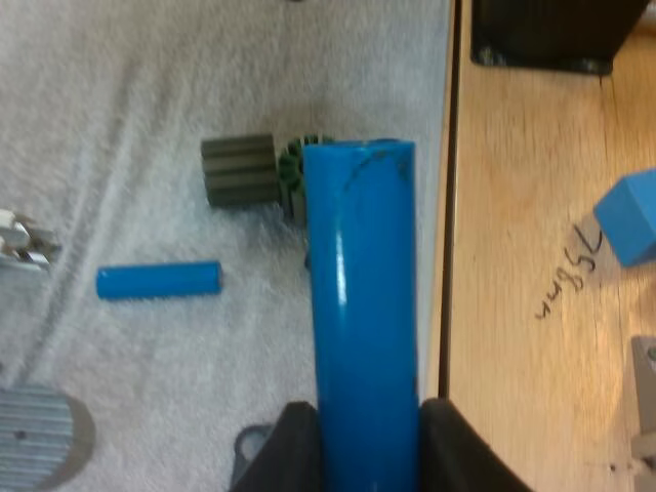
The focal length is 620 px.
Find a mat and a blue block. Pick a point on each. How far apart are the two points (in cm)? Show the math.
Mat: at (154, 354), depth ≈ 33.4 cm
Blue block: at (628, 215), depth ≈ 34.6 cm
Gap in the image plane ≈ 26.8 cm
Depth gap = 34.6 - 33.4 = 1.2 cm
Total distance = √(gap in the image plane² + depth gap²) = √(26.8² + 1.2²) = 26.8 cm
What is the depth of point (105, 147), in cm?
38.3
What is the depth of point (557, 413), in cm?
32.8
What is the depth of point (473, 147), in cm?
39.1
